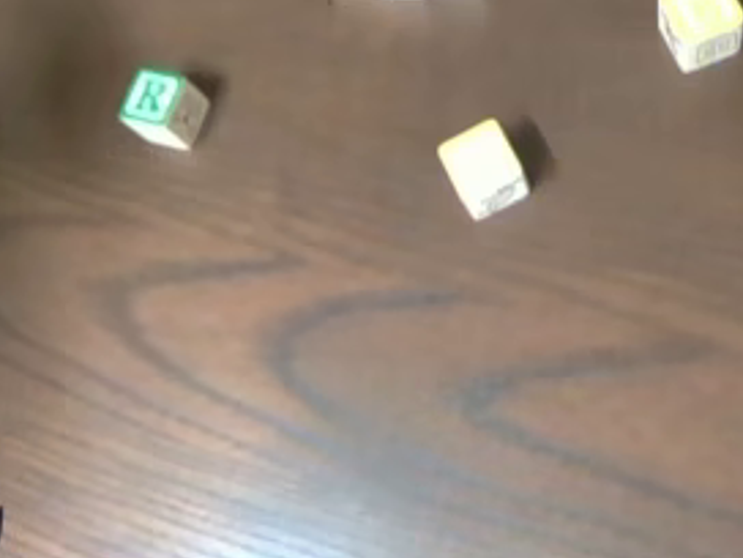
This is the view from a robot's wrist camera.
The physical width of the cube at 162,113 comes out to 4 cm.
